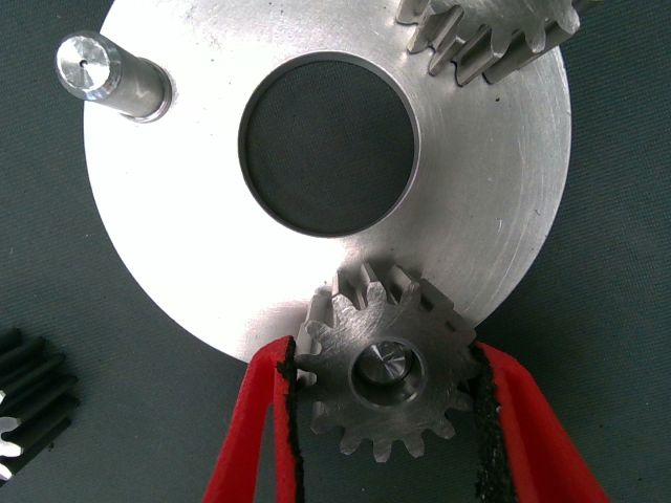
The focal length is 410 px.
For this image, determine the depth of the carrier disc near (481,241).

~4.7 inches.

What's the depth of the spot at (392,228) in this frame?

~4.7 inches.

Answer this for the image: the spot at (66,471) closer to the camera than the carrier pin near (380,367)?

No.

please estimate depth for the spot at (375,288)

~3.5 inches.

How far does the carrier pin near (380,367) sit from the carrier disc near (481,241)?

~2.0 inches.

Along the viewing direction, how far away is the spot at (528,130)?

~4.5 inches.

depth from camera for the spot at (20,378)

~4.6 inches.

